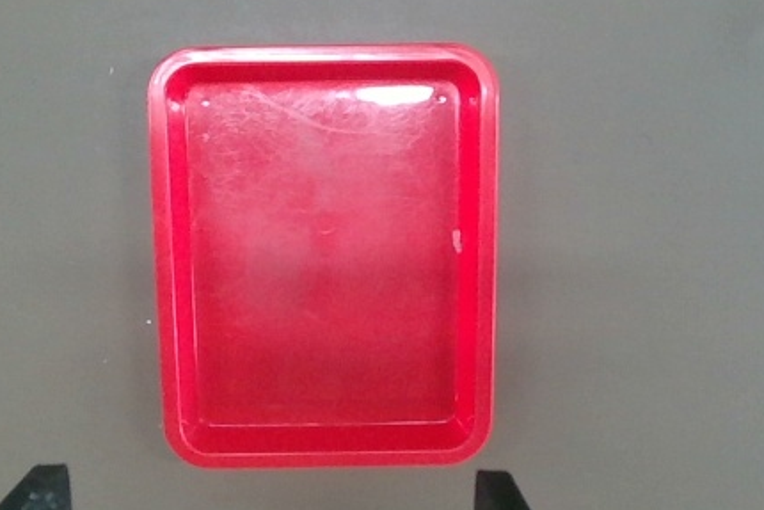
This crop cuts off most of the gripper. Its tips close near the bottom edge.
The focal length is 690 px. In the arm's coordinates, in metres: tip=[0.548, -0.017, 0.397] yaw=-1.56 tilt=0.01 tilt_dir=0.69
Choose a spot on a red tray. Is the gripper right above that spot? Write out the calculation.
Red tray: pixel (324, 175)
Going straight down, the gripper lands at: (312, 256)
Gap right in the picture: about 0.010 m
Gap up in the picture: about 0.067 m
Picture right, in the arm's axes = (cos(yaw), sin(yaw)) = (cos(-1.56), sin(-1.56)) = (0.011, -1.000)
Picture up, in the arm's axes = (-sin(yaw), cos(yaw)) = (1.000, 0.011)
Move = gap right * picture right + gap up * picture up = 0.010 * (0.011, -1.000) + 0.067 * (1.000, 0.011) = (0.067, -0.009) m
Goal = tip + move = (0.548, -0.017) + (0.067, -0.009) = (0.615, -0.026) m
Length of the move = sqrt(0.067^2 + (-0.009)^2) = 0.068 m
Lined up (within 0.02 m)? 0.068 >= 0.02, so no
